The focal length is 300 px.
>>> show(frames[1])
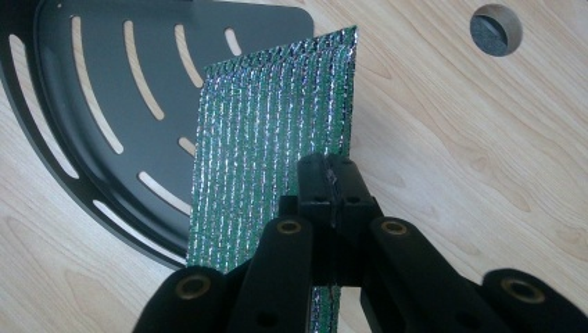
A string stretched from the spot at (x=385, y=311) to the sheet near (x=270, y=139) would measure 4 in.
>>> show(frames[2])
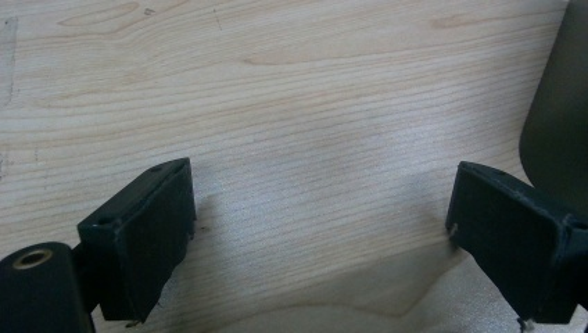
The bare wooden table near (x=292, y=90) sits 6 in from the camera.
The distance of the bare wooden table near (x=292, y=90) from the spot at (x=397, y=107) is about 2 in.
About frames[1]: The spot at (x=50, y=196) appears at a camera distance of 9 in.
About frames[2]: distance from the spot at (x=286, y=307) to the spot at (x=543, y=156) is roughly 5 in
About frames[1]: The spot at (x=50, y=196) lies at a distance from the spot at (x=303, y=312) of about 10 in.
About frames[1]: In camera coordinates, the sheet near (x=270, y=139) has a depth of 6 in.
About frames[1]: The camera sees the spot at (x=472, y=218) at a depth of 10 in.
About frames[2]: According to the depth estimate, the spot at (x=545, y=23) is 7 in from the camera.
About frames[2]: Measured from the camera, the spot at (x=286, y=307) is 5 in away.
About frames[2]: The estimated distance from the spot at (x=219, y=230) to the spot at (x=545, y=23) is 8 in.
